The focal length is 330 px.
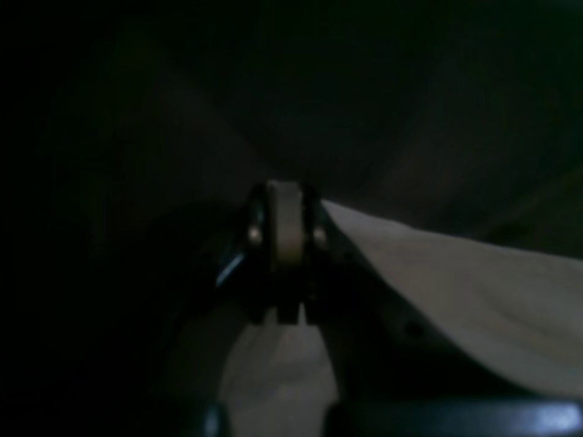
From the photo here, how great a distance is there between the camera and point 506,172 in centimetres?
19.2

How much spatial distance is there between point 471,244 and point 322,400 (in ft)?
0.379

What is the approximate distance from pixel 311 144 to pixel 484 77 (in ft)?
0.357

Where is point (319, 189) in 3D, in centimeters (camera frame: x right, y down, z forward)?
(1.4, -1.5, 17.2)

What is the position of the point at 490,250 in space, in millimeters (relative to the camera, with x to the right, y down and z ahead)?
(109, 18, 184)

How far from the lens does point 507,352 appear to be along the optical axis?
0.177 m

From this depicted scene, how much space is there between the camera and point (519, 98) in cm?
19.4

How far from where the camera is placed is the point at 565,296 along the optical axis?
0.608 feet

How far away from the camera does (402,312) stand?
0.219ft

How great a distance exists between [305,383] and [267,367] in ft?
0.073

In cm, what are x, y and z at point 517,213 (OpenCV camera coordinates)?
(12.9, -0.3, 19.2)

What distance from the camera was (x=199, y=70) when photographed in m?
0.163

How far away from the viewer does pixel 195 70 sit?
0.533ft

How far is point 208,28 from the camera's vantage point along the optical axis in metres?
0.164

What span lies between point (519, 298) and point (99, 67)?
245mm

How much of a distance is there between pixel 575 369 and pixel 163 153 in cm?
24.9

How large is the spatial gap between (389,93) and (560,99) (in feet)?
0.353

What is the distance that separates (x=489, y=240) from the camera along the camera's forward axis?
0.187 meters
